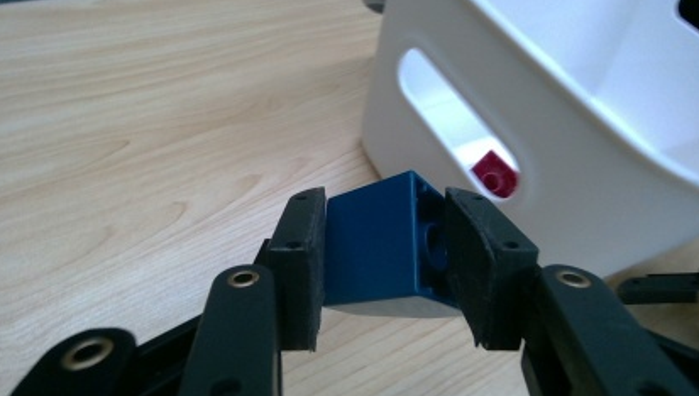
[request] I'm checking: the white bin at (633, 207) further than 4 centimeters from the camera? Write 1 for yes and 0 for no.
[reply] 1
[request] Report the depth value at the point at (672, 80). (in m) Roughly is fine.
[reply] Approx. 0.29 meters
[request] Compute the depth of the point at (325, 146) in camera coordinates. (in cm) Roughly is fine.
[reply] Approx. 27 centimeters
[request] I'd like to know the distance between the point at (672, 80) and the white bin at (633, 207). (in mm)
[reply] Approx. 262 millimeters
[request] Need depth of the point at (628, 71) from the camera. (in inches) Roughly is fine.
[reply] Approx. 12 inches
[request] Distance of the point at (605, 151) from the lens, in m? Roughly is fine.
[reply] Approx. 0.11 meters
